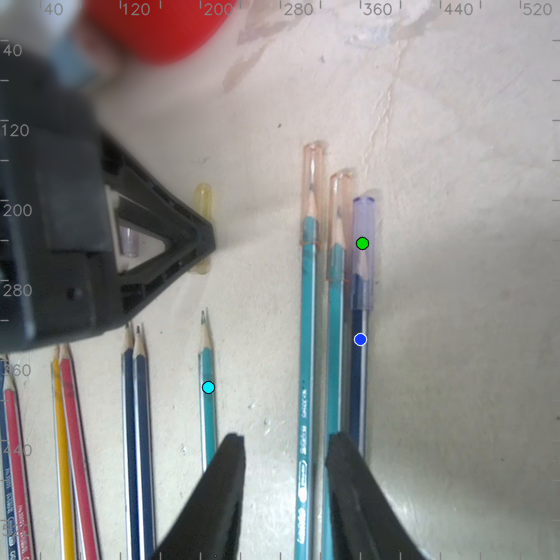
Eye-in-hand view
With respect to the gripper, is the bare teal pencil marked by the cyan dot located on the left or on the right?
Left
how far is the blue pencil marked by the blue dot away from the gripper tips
5.9 cm
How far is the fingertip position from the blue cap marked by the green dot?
8.7 cm
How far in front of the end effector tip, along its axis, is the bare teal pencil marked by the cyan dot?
5.8 cm
